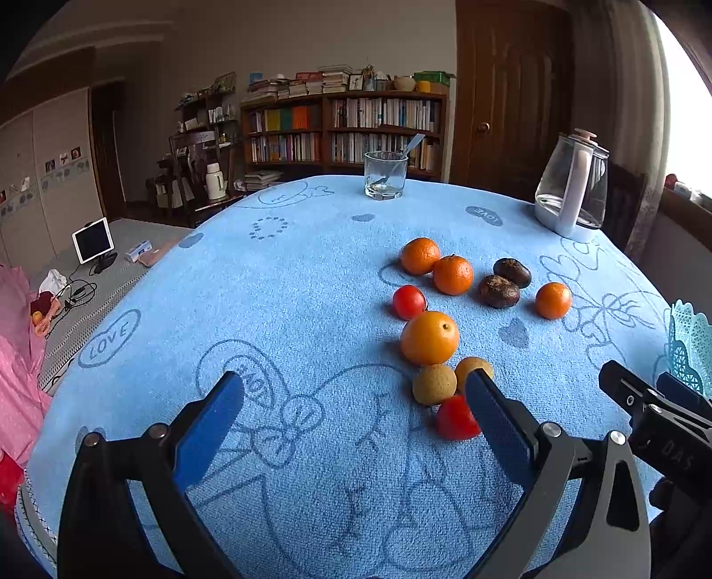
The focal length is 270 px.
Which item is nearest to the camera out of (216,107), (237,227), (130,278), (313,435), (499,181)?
(313,435)

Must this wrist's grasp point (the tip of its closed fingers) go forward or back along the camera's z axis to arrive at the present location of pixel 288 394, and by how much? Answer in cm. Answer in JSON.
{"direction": "forward", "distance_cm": 3.1}

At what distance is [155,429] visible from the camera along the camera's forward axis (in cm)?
6.0

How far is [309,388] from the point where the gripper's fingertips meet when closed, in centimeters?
5.2

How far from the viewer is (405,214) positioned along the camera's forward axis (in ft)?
1.255

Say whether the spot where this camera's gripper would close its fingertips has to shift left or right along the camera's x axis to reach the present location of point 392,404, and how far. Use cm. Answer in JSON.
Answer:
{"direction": "right", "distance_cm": 2.4}

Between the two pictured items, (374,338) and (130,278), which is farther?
(130,278)

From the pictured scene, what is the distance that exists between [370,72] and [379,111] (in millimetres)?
297

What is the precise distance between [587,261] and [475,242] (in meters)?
0.204

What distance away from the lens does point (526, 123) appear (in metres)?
1.274

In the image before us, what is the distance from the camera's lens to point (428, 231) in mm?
339

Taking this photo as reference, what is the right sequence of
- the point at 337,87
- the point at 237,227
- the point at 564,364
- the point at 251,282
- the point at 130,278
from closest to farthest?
the point at 564,364, the point at 251,282, the point at 237,227, the point at 130,278, the point at 337,87

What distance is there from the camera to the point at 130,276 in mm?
864

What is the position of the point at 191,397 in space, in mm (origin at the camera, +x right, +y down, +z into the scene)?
(-107, 68, 148)

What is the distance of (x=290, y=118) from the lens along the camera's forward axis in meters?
1.760

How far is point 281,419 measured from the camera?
14.6cm

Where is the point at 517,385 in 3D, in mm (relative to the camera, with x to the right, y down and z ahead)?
(118, 66, 163)

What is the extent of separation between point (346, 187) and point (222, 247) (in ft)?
0.928

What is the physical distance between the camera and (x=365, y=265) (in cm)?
28.1

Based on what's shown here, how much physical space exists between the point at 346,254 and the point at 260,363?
15.7 centimetres

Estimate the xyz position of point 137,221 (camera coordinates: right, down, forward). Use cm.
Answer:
(-156.0, -52.1, 147.0)

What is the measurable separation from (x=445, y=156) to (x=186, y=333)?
1.845 meters

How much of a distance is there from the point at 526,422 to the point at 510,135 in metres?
1.975

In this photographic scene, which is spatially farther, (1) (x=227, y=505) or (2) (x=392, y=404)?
(2) (x=392, y=404)

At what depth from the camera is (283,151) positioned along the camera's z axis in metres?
1.940

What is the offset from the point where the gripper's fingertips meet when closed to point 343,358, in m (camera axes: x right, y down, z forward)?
(-0.006, 0.010, 0.057)

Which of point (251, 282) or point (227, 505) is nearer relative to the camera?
point (227, 505)
